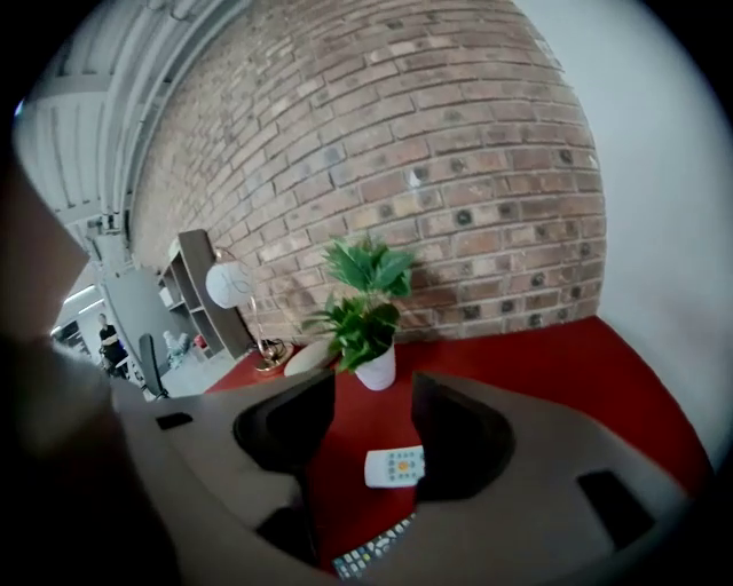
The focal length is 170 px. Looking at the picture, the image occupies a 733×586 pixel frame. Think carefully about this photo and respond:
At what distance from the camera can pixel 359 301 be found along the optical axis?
327 mm

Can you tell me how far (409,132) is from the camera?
12.13 inches

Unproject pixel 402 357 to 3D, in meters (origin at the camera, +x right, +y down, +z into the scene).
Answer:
(0.074, 0.183, 0.420)

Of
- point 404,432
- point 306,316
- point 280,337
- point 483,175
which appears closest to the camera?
point 404,432

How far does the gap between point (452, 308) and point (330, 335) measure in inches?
16.39

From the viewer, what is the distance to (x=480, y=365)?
318 mm

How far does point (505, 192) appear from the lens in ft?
1.003

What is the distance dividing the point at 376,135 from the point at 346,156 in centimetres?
8.7

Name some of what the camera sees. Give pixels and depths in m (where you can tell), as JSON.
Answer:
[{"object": "dark remote control", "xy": [372, 555]}, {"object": "potted plant", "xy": [364, 303], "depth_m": 0.321}, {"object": "red counter", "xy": [551, 367]}, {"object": "white remote control", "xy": [394, 465]}, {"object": "lamp", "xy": [228, 284], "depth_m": 0.354}]

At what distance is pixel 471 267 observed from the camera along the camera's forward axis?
1.275 feet

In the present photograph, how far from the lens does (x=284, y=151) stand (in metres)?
0.386

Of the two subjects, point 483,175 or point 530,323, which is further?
point 530,323

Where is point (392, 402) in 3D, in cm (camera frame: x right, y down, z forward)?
(3.7, 23.1, 30.4)

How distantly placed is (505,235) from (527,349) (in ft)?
0.886

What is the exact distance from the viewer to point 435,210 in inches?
14.39

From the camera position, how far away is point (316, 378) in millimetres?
84

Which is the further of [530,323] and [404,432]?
[530,323]

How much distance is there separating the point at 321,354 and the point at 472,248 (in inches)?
18.74
